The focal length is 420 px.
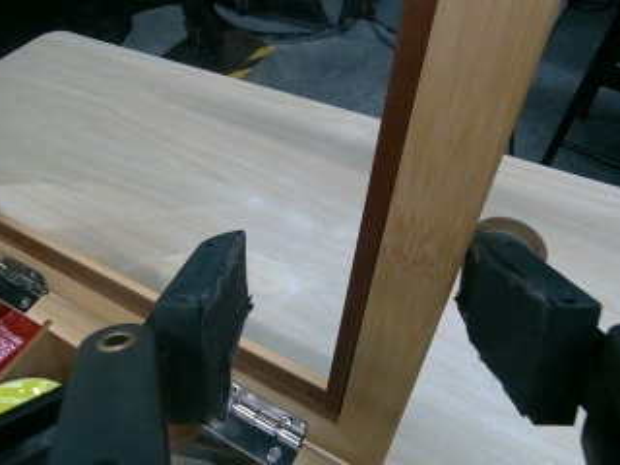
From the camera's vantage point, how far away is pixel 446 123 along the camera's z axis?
2.97 inches

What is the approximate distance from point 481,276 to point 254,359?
0.093m

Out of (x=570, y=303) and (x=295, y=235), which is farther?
(x=295, y=235)

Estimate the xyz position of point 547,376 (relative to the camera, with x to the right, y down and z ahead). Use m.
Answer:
(0.039, 0.024, 0.068)

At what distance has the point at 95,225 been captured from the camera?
0.313m

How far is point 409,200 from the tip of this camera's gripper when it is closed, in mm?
30

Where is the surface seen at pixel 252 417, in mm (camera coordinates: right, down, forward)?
(-21, 68, 155)

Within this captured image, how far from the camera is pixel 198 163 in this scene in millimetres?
343

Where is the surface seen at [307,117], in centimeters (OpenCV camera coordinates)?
(-0.2, -10.1, 36.7)

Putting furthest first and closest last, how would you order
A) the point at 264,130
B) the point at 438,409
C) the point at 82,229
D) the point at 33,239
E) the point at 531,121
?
1. the point at 531,121
2. the point at 264,130
3. the point at 82,229
4. the point at 438,409
5. the point at 33,239

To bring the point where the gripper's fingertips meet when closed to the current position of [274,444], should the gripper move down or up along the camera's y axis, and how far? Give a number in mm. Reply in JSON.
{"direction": "down", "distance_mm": 69}

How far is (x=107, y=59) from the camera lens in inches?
17.69

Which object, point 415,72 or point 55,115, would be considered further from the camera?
point 55,115

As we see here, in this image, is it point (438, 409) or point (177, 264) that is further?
point (177, 264)

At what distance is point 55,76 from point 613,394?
52.1 cm

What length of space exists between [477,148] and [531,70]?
15 mm

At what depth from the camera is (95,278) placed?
17.7cm

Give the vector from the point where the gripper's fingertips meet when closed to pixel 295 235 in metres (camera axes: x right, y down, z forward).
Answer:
(-0.021, -0.004, 0.181)

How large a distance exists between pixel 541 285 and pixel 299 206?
244mm

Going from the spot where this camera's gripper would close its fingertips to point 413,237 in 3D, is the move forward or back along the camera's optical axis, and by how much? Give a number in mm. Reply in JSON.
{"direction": "back", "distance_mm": 22}

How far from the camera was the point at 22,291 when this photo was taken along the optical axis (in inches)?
7.78

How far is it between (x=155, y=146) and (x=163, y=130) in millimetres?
19

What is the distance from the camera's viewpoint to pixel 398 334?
0.106m

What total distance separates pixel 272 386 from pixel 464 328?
14.1 cm

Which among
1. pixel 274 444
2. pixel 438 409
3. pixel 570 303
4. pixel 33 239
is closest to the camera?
pixel 570 303

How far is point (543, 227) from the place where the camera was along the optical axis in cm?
28.1

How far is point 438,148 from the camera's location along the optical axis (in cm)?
7.9
